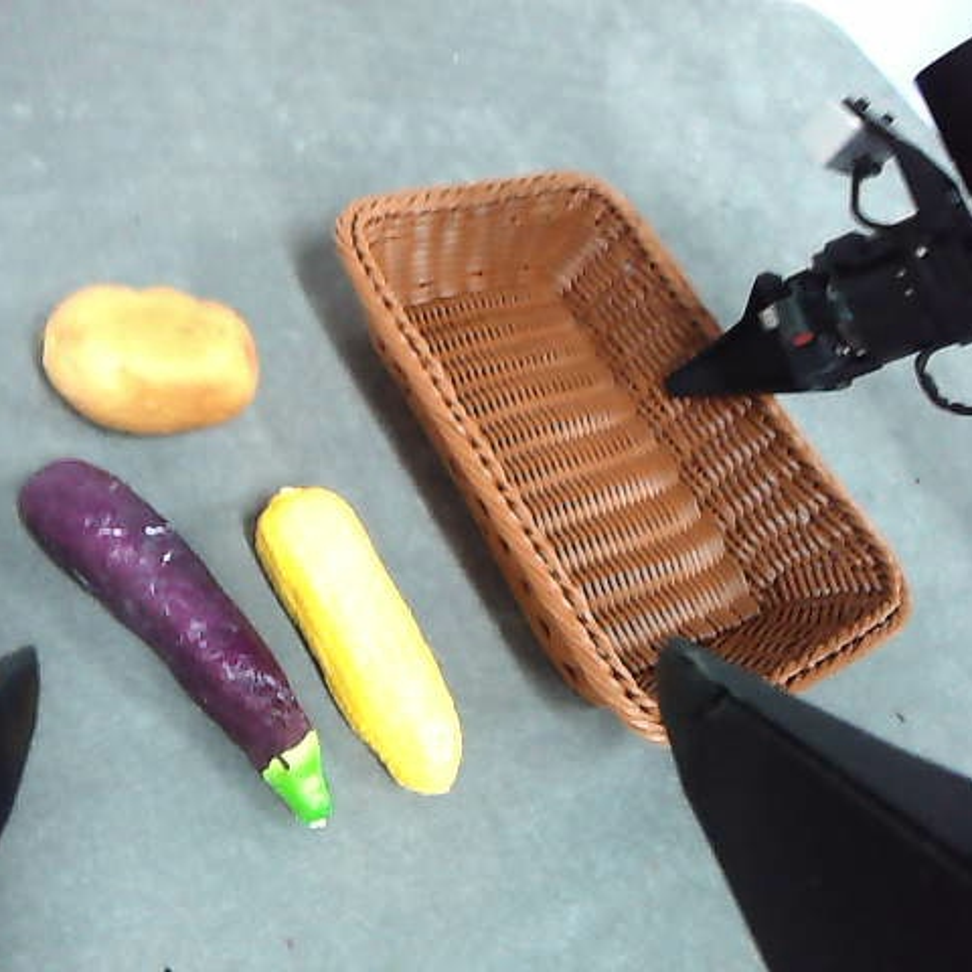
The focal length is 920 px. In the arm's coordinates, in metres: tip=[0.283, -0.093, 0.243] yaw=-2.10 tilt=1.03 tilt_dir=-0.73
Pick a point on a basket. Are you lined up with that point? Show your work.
Basket: at (644, 517)
Spot straight below the gripper: (137, 958)
Offset right in the image ~ 0.226 m
Offset up in the image ~ 0.213 m
Image right, in the arm's axes = (cos(yaw), sin(yaw)) = (cos(-2.10), sin(-2.10)) = (-0.505, -0.863)
Image up, in the arm's axes = (-sin(yaw), cos(yaw)) = (0.863, -0.505)
Move = offset right * image right + offset up * image up = 0.226 * (-0.505, -0.863) + 0.213 * (0.863, -0.505) = (0.070, -0.303) m
Target = tip + move = (0.283, -0.093) + (0.070, -0.303) = (0.353, -0.396) m
Distance to move = sqrt(0.070**2 + (-0.303)**2) = 0.311 m
Lined up (within 0.02 m)? 0.311 >= 0.02, so no
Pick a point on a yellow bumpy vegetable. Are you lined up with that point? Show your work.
Yellow bumpy vegetable: at (325, 568)
Spot straight below the gripper: (137, 958)
Offset right in the image ~ 0.049 m
Offset up in the image ~ 0.134 m
Image right, in the arm's axes = (cos(yaw), sin(yaw)) = (cos(-2.10), sin(-2.10)) = (-0.505, -0.863)
Image up, in the arm's axes = (-sin(yaw), cos(yaw)) = (0.863, -0.505)
Move = offset right * image right + offset up * image up = 0.049 * (-0.505, -0.863) + 0.134 * (0.863, -0.505) = (0.091, -0.110) m
Target = tip + move = (0.283, -0.093) + (0.091, -0.110) = (0.374, -0.203) m
Distance to move = sqrt(0.091**2 + (-0.110)**2) = 0.143 m
Lined up (within 0.02 m)? 0.143 >= 0.02, so no
